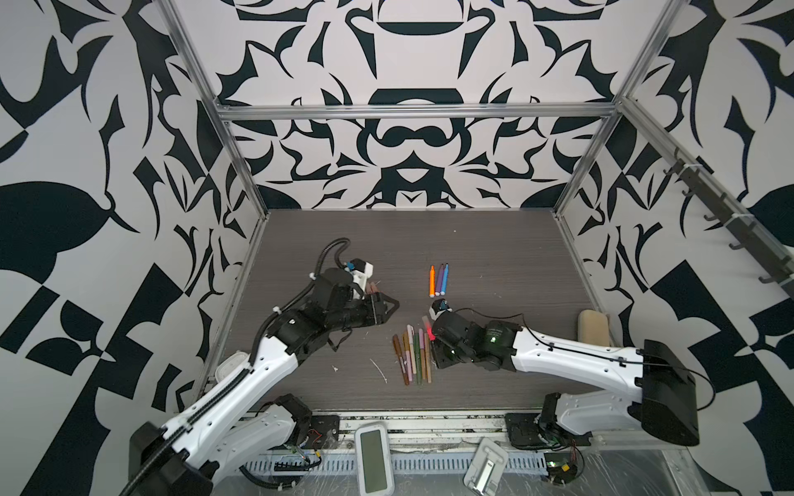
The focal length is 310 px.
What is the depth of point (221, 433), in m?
0.43
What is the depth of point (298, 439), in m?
0.66
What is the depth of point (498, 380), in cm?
82.9
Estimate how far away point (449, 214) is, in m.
1.26
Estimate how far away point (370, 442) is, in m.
0.70
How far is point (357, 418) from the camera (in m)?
0.78
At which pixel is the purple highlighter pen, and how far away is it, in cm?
(439, 280), 101.6 cm
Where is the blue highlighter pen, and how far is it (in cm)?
(446, 275), 102.9 cm
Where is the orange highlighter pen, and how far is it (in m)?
(432, 269), 1.046 m
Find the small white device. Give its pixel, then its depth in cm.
(484, 471), 68.5 cm
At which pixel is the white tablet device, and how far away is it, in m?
(374, 472), 0.665 m
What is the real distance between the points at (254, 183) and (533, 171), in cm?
102.9
